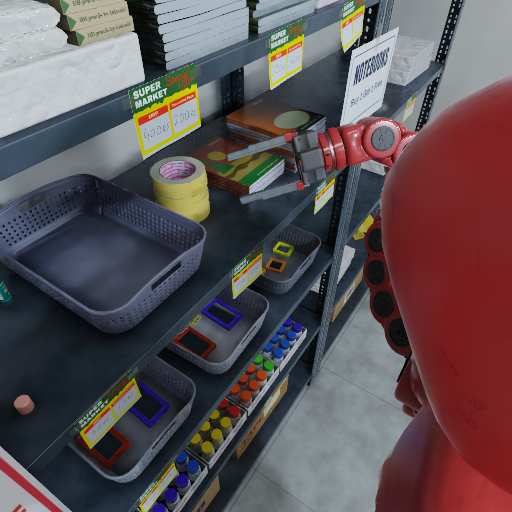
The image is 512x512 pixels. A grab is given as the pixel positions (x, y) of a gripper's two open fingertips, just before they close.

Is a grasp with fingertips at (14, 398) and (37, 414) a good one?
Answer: Yes

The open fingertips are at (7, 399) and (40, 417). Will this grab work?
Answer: Yes

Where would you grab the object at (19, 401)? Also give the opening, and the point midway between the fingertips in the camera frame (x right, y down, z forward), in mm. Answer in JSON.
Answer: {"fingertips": [[11, 417], [40, 396]], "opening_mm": 43, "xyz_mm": [-335, 220, 599]}

